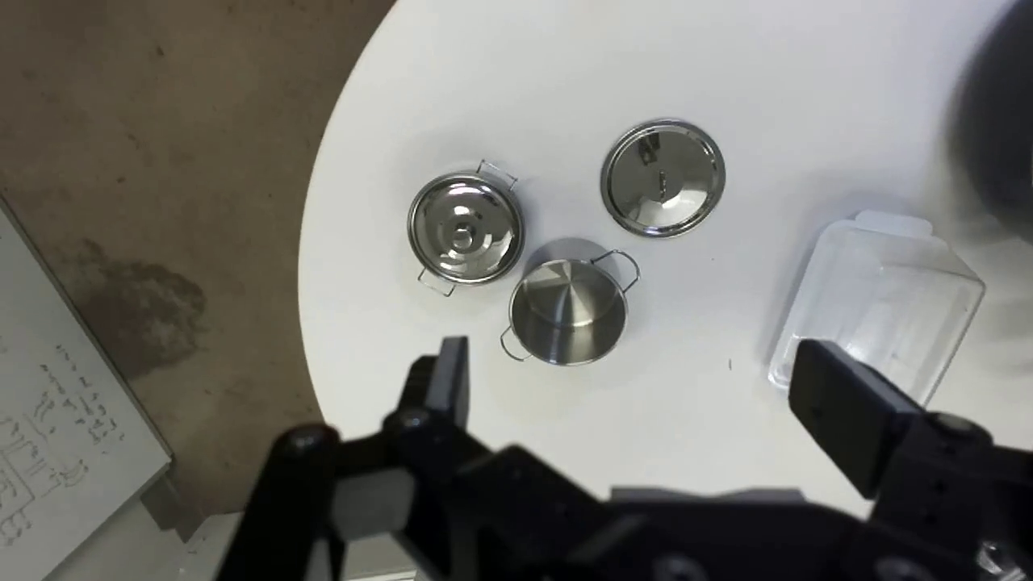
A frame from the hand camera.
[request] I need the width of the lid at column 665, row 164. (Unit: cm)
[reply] 9.8
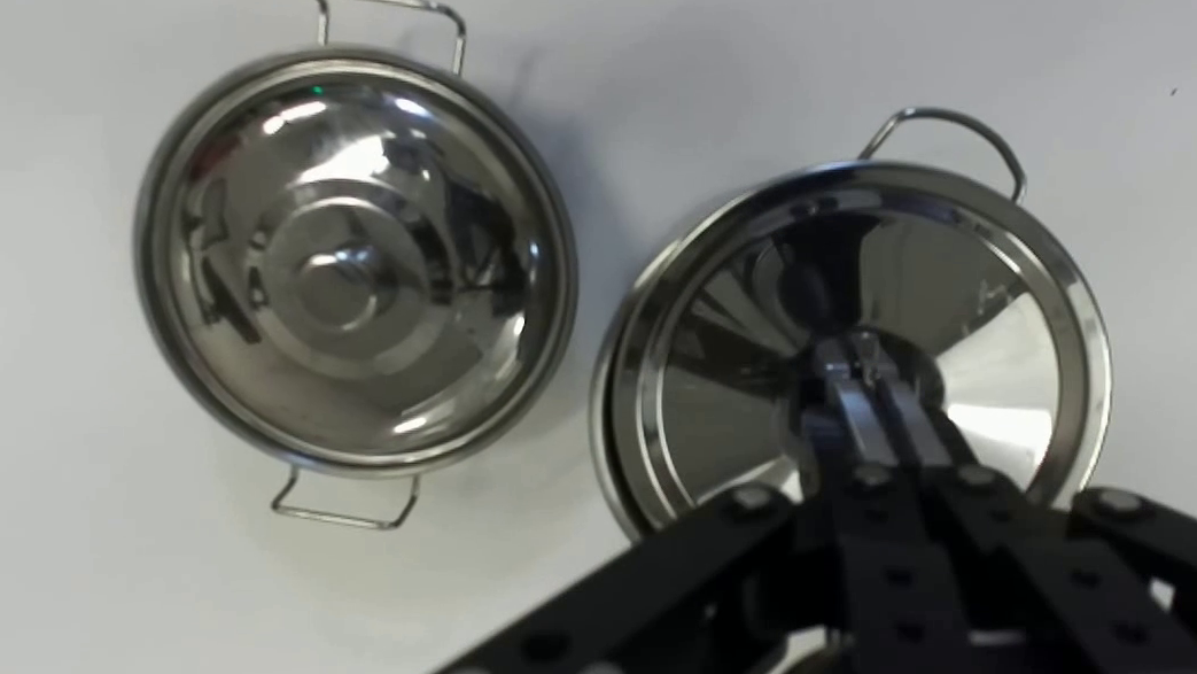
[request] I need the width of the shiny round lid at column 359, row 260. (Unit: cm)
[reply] 9.8
